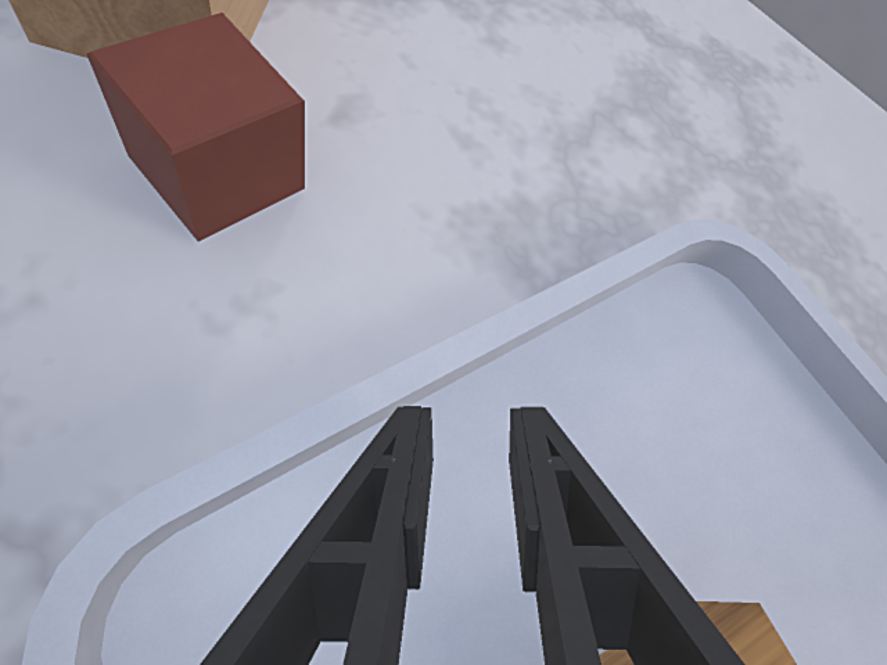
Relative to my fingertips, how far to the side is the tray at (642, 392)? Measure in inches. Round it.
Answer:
2 inches to the right.
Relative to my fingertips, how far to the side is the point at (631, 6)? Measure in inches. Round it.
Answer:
3 inches to the right.
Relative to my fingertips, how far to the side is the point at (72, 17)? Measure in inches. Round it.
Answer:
4 inches to the left.
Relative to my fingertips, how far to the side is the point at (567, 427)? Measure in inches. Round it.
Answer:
1 inch to the right.
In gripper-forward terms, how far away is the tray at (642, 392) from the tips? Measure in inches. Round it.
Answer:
Something like 2 inches.
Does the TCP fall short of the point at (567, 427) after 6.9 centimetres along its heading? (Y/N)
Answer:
N
